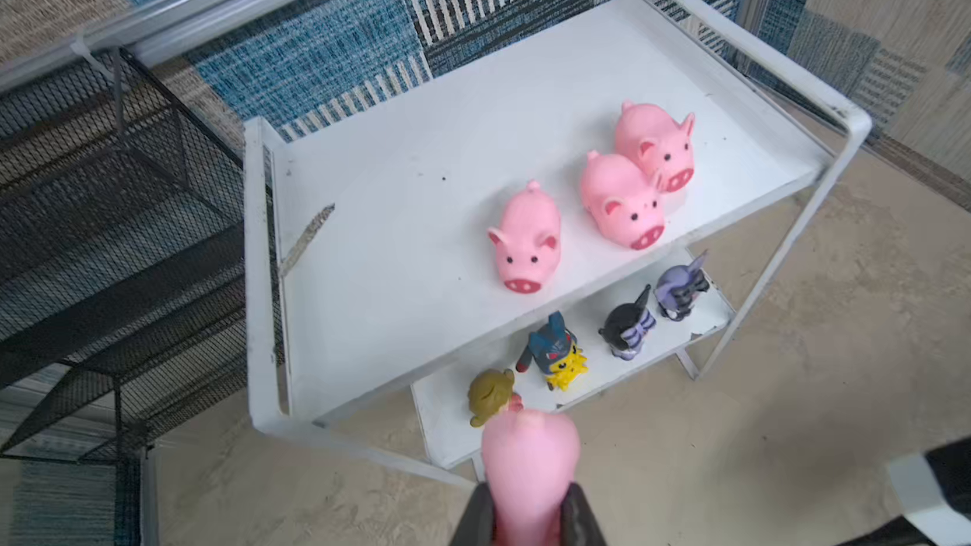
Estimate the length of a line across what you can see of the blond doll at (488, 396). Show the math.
Actual size ≈ 3.4 cm
Edges: (469, 402), (512, 390)
Apparent size = √((512 - 469)² + (402 - 390)²) = 45 px
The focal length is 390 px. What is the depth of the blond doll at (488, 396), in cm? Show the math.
Depth = focal length · actual size / apparent size = 390 · 3.4 / 45 = 29.5 cm
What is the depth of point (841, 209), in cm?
55.7
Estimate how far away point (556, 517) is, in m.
0.085
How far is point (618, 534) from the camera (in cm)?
42.2
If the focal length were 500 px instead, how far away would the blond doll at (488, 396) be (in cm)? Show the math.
Depth = focal length · actual size / apparent size = 500 · 3.4 / 45 = 37.8 cm
